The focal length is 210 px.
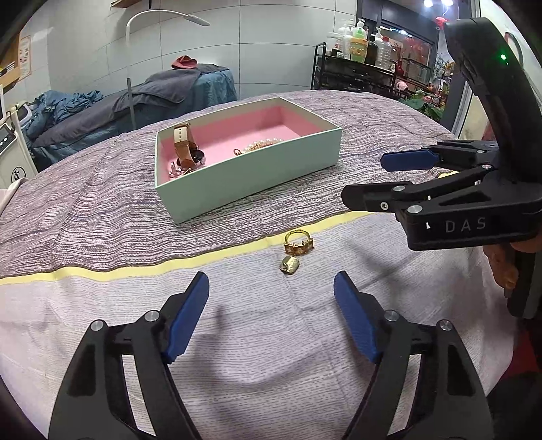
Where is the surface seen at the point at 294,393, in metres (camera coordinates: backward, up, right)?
(-0.088, -0.101, 0.014)

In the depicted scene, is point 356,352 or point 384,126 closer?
point 356,352

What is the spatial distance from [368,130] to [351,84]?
66.2 cm

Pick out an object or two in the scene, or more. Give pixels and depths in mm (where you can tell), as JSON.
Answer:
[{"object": "gold ring", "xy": [299, 242]}, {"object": "mint box", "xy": [251, 184], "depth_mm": 205}]

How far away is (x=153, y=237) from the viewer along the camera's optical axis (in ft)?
0.59

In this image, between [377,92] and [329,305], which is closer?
[329,305]

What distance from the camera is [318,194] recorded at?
21.0cm

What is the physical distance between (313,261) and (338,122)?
28.1 centimetres

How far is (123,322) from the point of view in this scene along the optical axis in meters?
0.12

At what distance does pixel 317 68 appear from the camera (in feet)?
2.82

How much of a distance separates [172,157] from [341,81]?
841mm

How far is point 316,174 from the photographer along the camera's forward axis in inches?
9.15

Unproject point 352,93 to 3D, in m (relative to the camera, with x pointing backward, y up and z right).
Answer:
(-0.471, 0.349, 0.229)

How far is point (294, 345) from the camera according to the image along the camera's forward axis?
0.356 ft

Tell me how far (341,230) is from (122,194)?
255 millimetres

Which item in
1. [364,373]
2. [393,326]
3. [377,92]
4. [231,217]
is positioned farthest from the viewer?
[377,92]

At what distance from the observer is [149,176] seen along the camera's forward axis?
249 mm

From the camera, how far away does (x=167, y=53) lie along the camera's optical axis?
1014 millimetres
